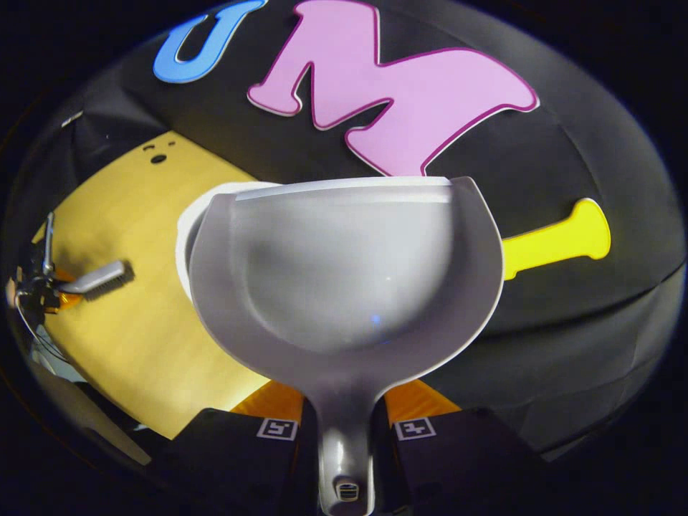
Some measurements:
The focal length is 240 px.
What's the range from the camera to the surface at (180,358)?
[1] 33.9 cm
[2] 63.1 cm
1
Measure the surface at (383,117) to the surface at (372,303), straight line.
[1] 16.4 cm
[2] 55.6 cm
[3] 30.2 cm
3
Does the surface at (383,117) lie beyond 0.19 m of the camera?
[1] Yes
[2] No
1
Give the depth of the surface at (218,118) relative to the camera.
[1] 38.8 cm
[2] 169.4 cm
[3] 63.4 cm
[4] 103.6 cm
1
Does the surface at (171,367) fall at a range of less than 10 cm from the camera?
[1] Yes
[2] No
2
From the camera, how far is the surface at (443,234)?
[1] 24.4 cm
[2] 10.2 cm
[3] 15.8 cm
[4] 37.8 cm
3
